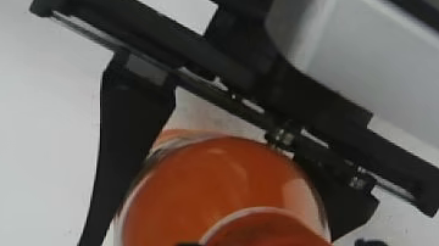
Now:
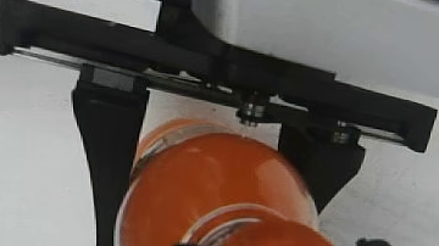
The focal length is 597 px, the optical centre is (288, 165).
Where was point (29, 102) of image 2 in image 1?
[49, 66]
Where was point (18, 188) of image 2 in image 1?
[14, 150]
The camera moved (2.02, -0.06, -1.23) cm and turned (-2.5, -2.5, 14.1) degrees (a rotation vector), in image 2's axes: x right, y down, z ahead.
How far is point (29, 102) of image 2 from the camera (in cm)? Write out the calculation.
In image 1: (49, 66)
Lens distortion: small
Corrected for the turn = (49, 66) rotated by (2.5, 2.5, -14.1) degrees = (57, 99)
Parallax in x = 57 - 29 = 28 px
Pixels from centre = 57 - 288 = -231 px
Depth = (focal length × move right - pixels from centre × move ahead) / parallax = (597 × 2.02 - (-231) × (-1.23)) / 28 = (1205.94 - 284.13) / 28 = 921.81 / 28 = 32.9 cm
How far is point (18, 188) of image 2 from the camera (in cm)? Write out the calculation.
In image 1: (14, 150)
Lens distortion: small
Corrected for the turn = (14, 150) rotated by (2.5, 2.5, -14.1) degrees = (46, 188)
Parallax in x = 46 - 18 = 28 px
Pixels from centre = 46 - 288 = -242 px
Depth = (focal length × move right - pixels from centre × move ahead) / parallax = (597 × 2.02 - (-242) × (-1.23)) / 28 = (1205.94 - 297.66) / 28 = 908.28 / 28 = 32.4 cm
